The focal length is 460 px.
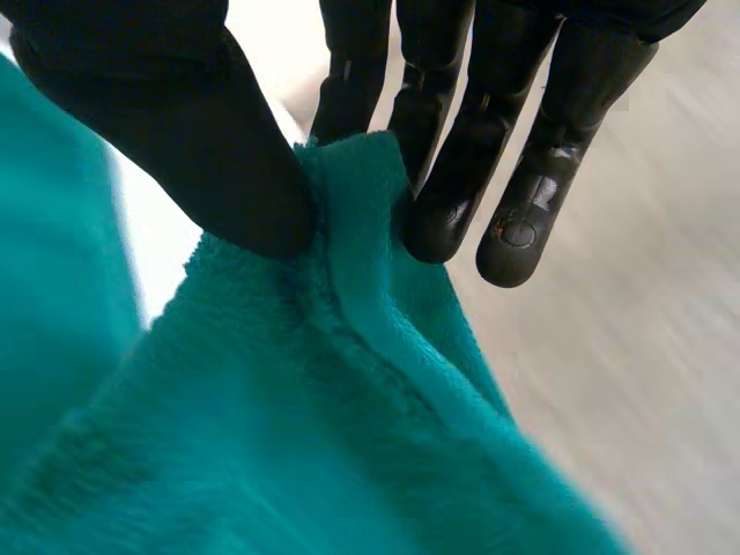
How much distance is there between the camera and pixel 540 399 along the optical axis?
0.552 m

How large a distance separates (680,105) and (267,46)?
2.302 ft

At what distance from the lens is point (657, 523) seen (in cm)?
47.1

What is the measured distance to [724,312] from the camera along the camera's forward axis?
19.22 inches

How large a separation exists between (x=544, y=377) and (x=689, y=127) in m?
0.352

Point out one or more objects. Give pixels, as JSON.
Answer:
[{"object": "raised towel", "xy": [347, 438]}]

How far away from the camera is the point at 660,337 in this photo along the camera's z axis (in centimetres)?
51.0

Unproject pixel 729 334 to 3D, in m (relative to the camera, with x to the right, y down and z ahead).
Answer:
(0.388, 0.065, 0.482)

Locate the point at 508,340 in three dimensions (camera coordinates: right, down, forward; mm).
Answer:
(183, 86, 587)

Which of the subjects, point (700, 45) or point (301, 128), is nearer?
point (700, 45)

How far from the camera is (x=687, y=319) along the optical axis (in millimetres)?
502

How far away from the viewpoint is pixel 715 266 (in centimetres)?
50.2

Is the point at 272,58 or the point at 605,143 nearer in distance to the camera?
the point at 605,143

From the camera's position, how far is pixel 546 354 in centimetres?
56.1

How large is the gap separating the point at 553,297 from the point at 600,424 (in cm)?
15.7

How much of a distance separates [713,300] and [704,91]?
25.9 cm

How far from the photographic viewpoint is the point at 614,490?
0.495 meters
